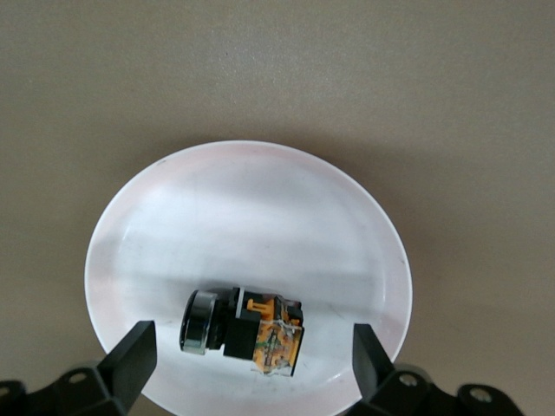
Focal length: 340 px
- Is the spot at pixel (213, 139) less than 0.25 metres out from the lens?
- yes
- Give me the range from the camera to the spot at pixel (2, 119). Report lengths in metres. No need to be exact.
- 0.19 metres
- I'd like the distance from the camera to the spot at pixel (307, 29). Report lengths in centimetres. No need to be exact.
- 17 centimetres
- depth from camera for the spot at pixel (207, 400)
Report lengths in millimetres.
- 220 millimetres
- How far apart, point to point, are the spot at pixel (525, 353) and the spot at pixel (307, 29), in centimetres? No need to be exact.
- 23 centimetres
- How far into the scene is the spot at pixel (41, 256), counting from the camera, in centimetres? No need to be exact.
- 21 centimetres
